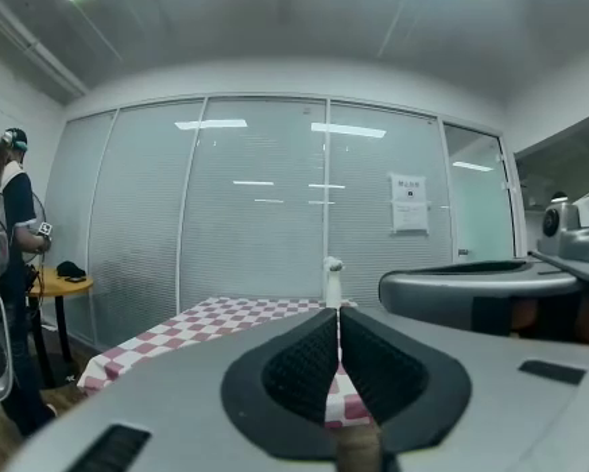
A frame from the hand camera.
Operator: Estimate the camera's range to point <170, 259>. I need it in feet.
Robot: 5.0 ft
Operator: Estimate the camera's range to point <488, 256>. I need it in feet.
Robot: 4.6 ft
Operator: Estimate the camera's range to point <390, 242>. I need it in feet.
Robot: 4.7 ft
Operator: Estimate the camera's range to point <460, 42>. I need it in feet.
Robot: 3.7 ft
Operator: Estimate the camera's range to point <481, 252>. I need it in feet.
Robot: 4.6 ft
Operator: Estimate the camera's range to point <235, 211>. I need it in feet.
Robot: 4.9 ft
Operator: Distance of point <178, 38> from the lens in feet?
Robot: 5.2 ft
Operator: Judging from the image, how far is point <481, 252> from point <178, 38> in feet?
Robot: 13.1 ft
